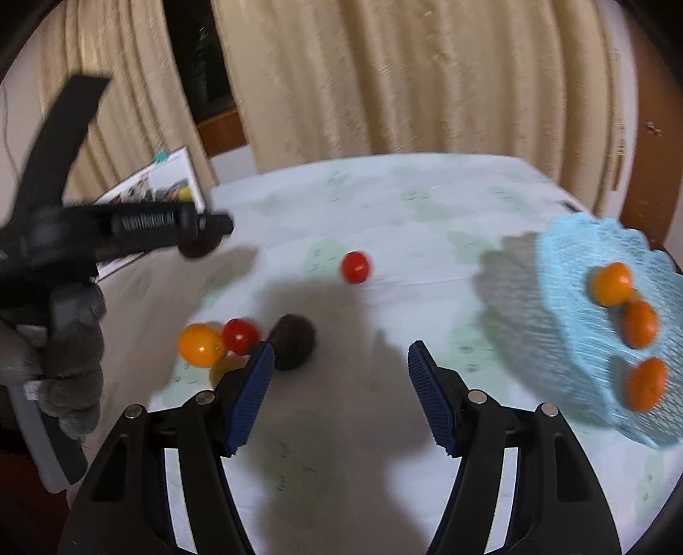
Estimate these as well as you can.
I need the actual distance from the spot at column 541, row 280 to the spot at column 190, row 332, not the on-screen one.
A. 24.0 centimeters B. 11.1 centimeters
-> A. 24.0 centimeters
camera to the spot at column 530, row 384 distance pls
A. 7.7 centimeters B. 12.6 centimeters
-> B. 12.6 centimeters
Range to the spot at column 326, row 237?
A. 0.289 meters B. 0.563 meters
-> A. 0.289 meters
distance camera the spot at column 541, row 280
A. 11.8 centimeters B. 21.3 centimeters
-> A. 11.8 centimeters
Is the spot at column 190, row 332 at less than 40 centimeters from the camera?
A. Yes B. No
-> A. Yes
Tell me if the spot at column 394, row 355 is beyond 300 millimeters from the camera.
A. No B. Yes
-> A. No
